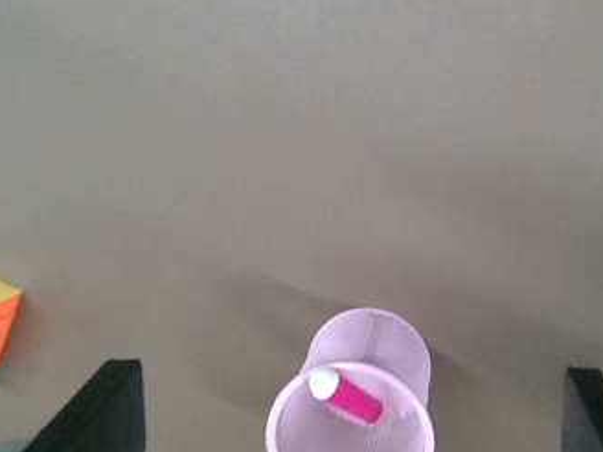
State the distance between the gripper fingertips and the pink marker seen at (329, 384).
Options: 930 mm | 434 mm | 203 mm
203 mm
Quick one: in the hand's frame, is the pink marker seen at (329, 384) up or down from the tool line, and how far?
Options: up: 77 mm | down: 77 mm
down: 77 mm
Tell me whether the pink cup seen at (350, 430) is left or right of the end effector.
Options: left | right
left
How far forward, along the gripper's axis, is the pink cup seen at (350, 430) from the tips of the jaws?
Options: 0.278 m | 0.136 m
0.278 m
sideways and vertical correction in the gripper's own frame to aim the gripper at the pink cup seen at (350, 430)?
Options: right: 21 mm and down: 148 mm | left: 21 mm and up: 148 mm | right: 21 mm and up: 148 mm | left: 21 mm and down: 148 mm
left: 21 mm and down: 148 mm
